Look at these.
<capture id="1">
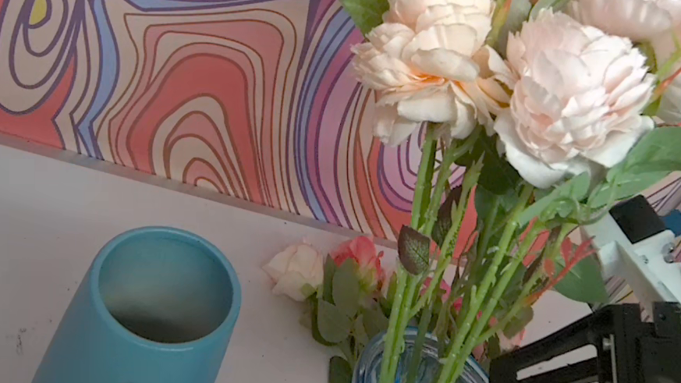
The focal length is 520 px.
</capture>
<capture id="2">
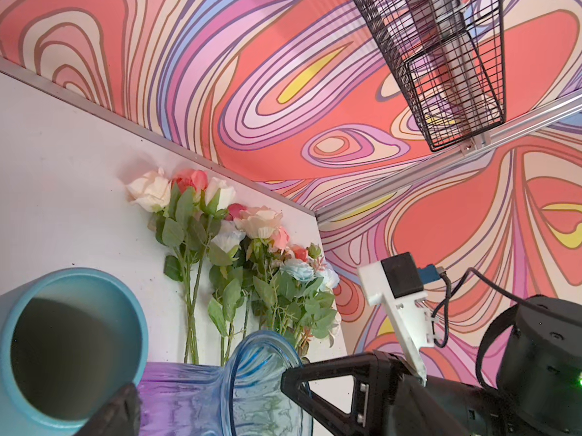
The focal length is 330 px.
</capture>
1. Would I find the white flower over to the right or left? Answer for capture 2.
Left
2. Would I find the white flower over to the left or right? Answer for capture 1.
Right
